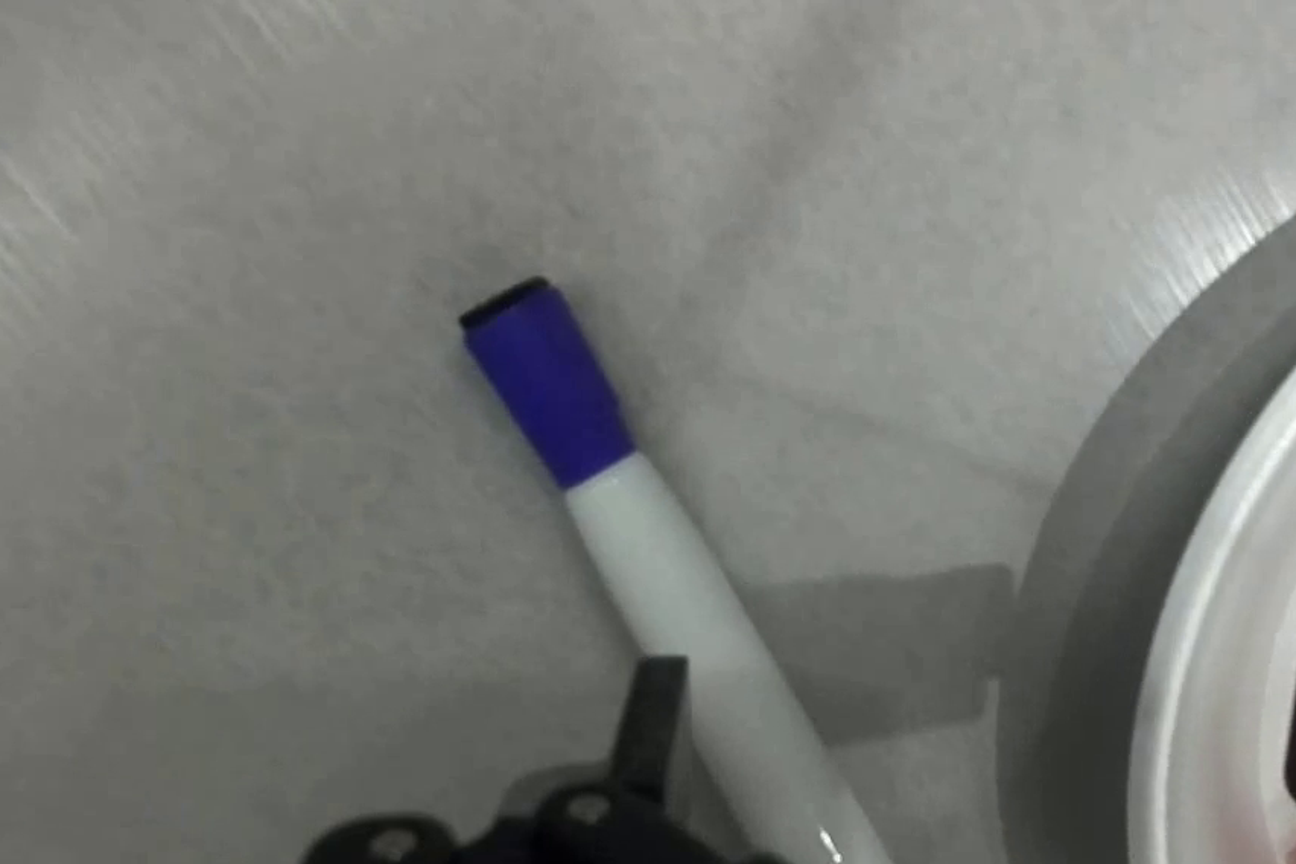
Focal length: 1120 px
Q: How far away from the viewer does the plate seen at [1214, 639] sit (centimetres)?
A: 18.9 centimetres from the camera.
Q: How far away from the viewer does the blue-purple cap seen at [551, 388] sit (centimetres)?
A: 17.7 centimetres from the camera.
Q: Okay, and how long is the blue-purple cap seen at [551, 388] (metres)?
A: Maybe 0.032 metres.
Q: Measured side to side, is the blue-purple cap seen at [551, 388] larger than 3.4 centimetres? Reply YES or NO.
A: NO.
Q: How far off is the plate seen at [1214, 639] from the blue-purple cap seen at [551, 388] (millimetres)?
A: Straight line: 118 millimetres.
